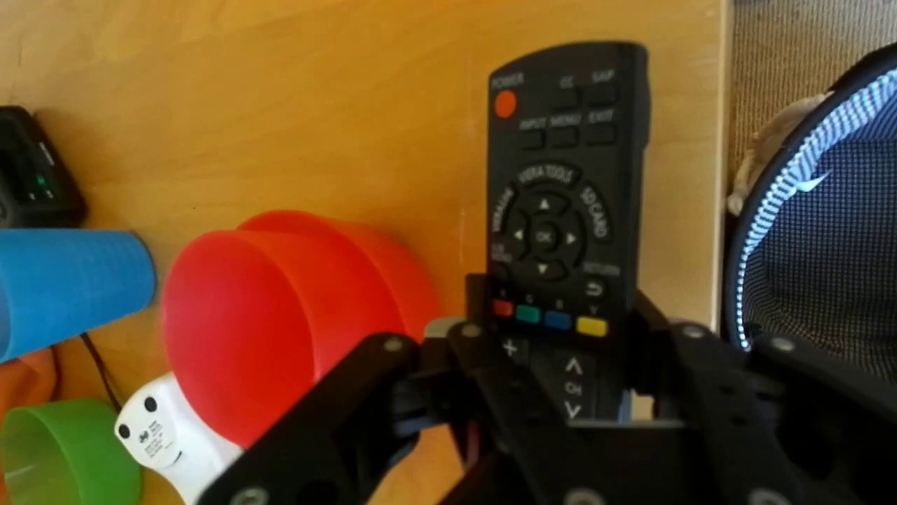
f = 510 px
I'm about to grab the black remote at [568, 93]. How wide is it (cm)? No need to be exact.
4 cm.
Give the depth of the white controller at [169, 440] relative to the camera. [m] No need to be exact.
0.31 m.
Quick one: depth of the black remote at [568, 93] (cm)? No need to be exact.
13 cm.
